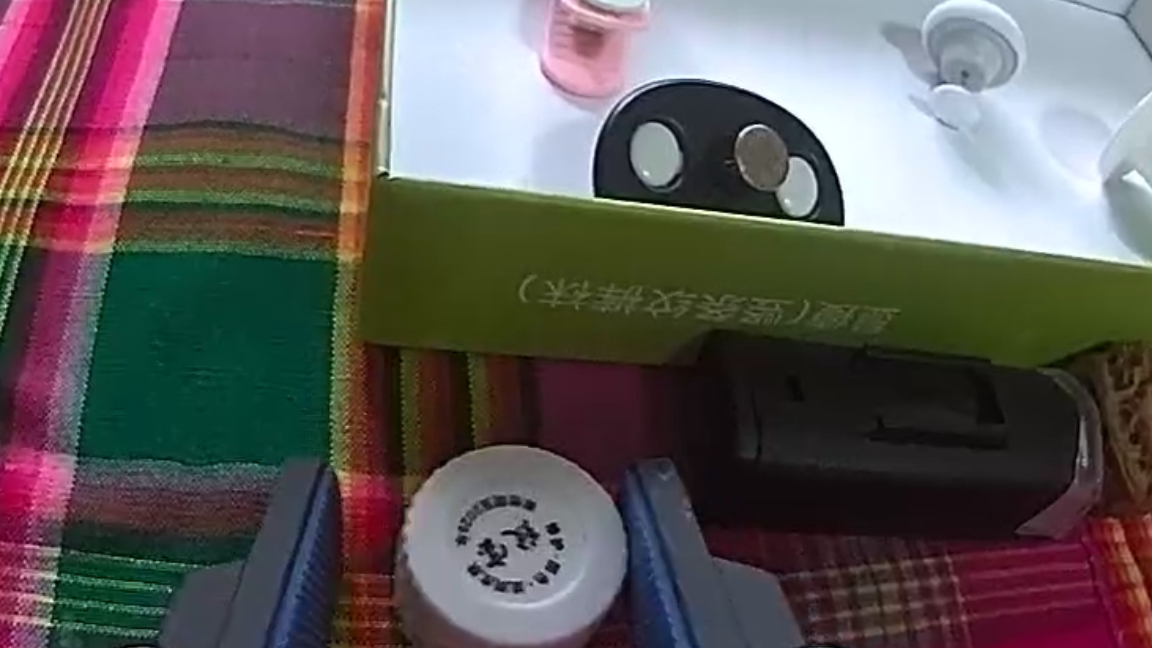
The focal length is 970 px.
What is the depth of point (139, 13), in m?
0.187
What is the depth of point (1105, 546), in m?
0.139
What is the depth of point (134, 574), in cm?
11.7
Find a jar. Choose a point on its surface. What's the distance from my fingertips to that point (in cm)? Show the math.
Where the fingertips would meet: pixel (475, 492), depth ≈ 13.1 cm
Jar: pixel (516, 560), depth ≈ 11.0 cm
Forward = object depth - fingertip depth = 11.0 - 13.1 = -2.1 cm
Right of the fingertips ≈ 0.5 cm
Down from the fingertips ≈ 0.3 cm
Total distance = sqrt(forward^2 + right^2 + down^2) = sqrt((-2.1)^2 + 0.5^2 + 0.3^2) = 2.2 cm
